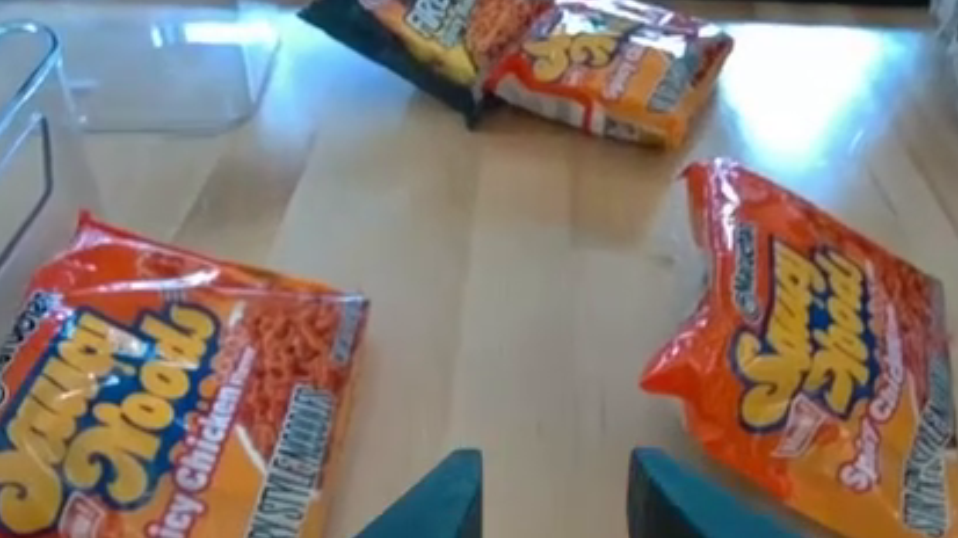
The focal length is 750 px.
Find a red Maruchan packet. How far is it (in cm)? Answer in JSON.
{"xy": [611, 68], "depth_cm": 39.9}
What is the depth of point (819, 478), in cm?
23.1
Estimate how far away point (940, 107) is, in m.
0.456
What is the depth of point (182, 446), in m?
0.219
